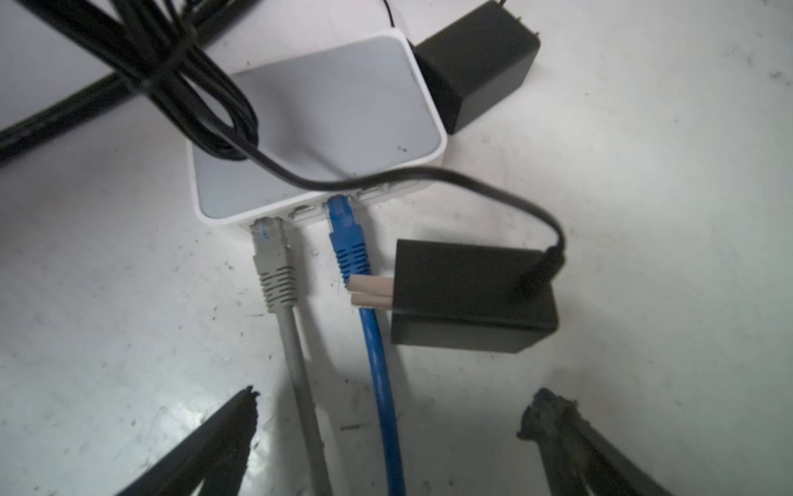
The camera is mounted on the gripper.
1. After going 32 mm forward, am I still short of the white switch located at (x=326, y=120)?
Yes
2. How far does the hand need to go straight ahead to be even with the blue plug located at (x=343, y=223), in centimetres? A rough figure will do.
~4 cm
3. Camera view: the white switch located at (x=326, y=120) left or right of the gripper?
Left
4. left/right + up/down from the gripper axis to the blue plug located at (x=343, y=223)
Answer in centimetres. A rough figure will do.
Left: 2 cm, then up: 4 cm
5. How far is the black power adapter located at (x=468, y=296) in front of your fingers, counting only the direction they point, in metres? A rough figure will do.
~0.01 m
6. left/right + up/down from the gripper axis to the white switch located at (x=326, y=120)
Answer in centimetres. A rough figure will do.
Left: 3 cm, then up: 8 cm
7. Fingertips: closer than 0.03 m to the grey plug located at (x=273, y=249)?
No
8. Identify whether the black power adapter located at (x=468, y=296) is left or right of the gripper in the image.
Right
